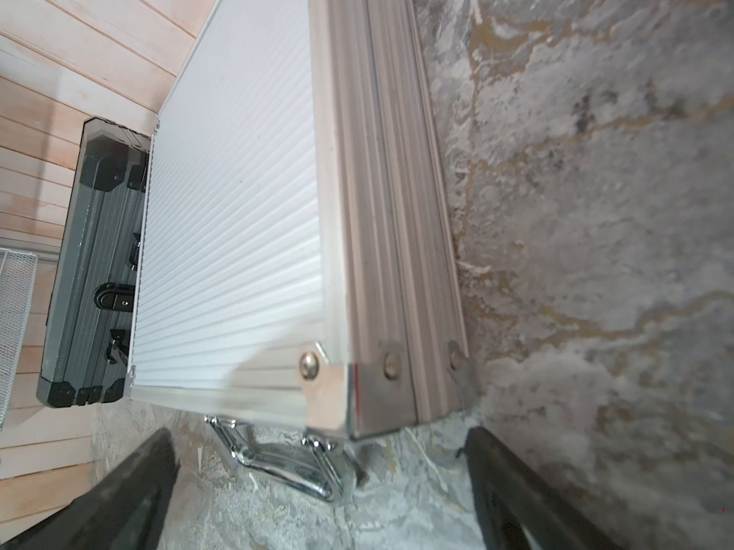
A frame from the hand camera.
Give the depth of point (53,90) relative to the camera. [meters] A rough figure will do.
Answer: It's 0.41 meters away.
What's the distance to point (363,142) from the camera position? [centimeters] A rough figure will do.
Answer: I'd estimate 9 centimeters.
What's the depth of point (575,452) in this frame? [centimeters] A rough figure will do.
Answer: It's about 10 centimeters away.
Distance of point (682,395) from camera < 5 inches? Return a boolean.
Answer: True
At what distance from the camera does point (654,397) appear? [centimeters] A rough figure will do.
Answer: Its depth is about 9 centimeters.
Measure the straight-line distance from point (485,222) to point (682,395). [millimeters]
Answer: They're about 64 millimeters apart.
